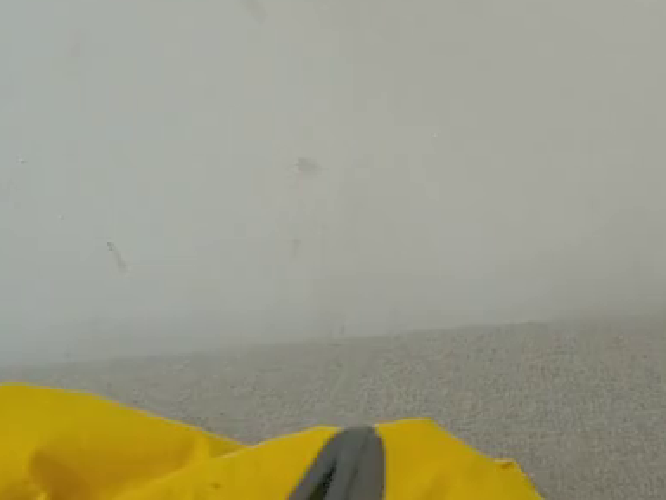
The distance between the lens and the surface at (331, 384) is 385 millimetres.
The depth of the surface at (658, 215) is 460 millimetres.
The surface at (372, 307) has a depth from the camera of 528 millimetres.
In camera coordinates, the surface at (308, 54) has a depth of 460 millimetres.
